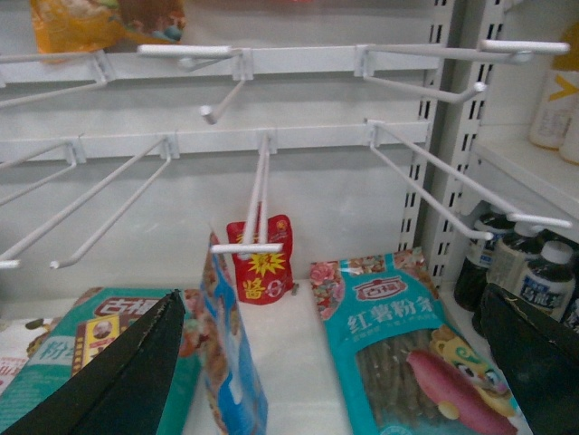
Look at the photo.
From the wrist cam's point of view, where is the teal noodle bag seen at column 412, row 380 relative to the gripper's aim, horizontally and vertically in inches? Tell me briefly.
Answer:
Roughly 4.9 inches right and 11.4 inches down.
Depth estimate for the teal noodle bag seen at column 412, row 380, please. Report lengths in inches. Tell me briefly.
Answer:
Looks like 16.3 inches.
